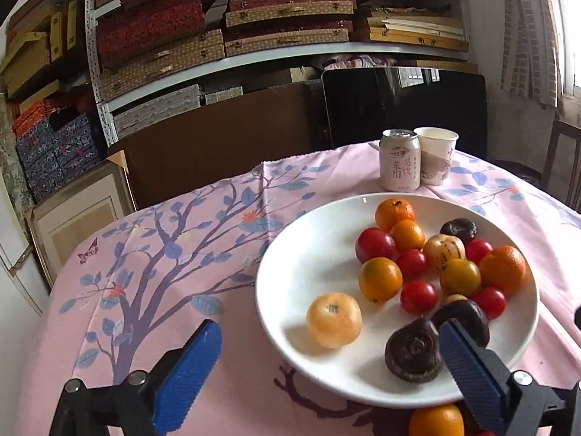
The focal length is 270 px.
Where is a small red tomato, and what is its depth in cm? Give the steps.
Position in the image: (418, 296)
Edges: (410, 314), (426, 281)
Size in the image = sqrt((426 - 410)**2 + (314 - 281)**2) = 37 px
Actual size ~ 2.9 cm
Depth = focal length * actual size / size in the image = 270 * 2.9 / 37 = 21.2 cm
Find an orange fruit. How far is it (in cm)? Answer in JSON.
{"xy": [435, 429], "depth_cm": 11.7}
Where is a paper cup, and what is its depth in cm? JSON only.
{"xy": [437, 143], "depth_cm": 35.7}
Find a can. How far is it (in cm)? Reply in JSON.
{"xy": [399, 146], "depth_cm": 35.3}
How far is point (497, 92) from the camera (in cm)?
110.4
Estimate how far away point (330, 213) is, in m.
0.31
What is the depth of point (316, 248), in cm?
28.4
